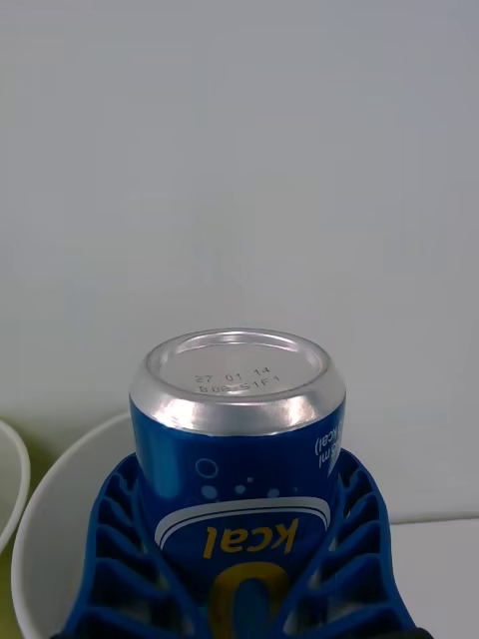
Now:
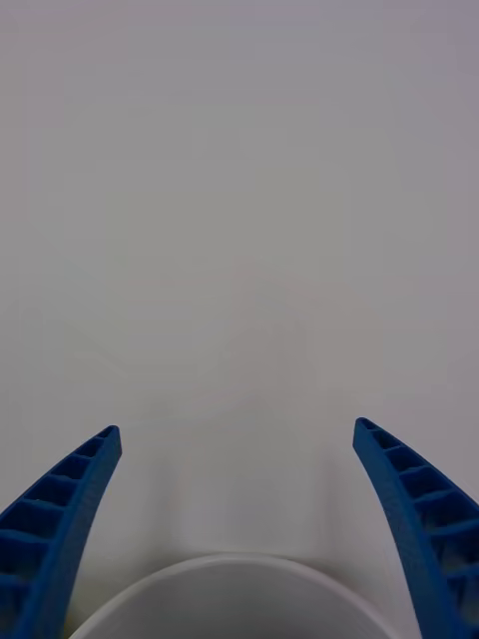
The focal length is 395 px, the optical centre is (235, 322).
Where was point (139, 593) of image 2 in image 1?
[105, 427]
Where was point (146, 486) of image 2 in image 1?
[102, 357]
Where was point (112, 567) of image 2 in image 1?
[83, 417]
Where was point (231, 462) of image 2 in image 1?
[163, 336]
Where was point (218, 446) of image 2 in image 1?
[153, 325]
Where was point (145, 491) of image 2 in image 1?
[102, 361]
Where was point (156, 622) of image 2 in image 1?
[119, 444]
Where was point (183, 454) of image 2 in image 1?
[128, 332]
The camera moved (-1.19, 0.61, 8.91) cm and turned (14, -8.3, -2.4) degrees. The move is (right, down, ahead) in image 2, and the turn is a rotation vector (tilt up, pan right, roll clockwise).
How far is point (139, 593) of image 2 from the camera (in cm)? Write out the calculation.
Same point in image 1: (105, 427)
Lens distortion: too large to triangulate
Depth by eye ≈ 23.4 cm
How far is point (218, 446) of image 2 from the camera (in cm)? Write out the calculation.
Same point in image 1: (153, 325)
Lens distortion: small
Corrected for the turn = (153, 325) rotated by (-14, 8.3, 2.4) degrees = (208, 420)
Parallax in y = 420 - 446 = -26 px
Pixels from centre = 420 - 322 = 98 px
Depth = (focal length * move down - pixels from centre * move ahead) / parallax = (395 * 0.61 - 98 * 8.91) / (-26) = (240.95 - 873.18) / (-26) = -632.23 / (-26) = 24.3 cm
